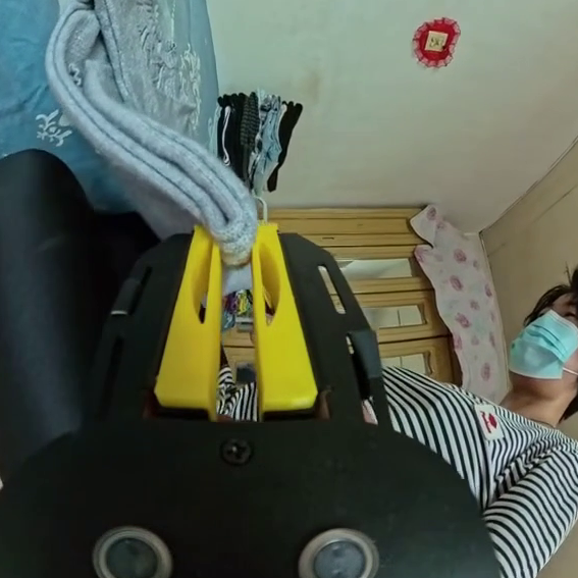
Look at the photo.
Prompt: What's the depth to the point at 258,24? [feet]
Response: 3.3

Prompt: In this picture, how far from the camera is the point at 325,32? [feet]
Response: 3.6

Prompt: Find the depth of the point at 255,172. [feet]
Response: 4.7

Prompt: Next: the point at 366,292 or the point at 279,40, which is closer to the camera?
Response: point at 279,40

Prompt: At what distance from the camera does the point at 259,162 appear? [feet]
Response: 4.5

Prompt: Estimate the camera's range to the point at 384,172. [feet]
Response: 7.5

